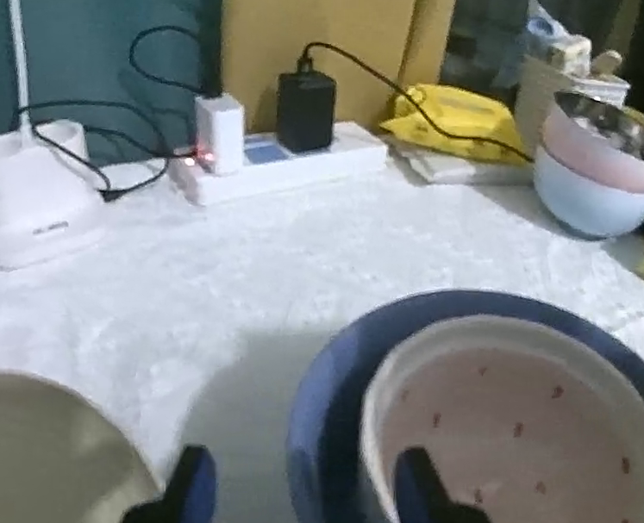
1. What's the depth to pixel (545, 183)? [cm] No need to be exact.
The depth is 43 cm.
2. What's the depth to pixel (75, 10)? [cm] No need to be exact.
The depth is 36 cm.
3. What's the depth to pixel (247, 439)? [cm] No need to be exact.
The depth is 25 cm.
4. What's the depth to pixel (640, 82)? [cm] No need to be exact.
The depth is 103 cm.
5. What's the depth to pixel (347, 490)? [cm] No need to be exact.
The depth is 16 cm.
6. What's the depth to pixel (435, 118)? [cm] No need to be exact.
The depth is 48 cm.
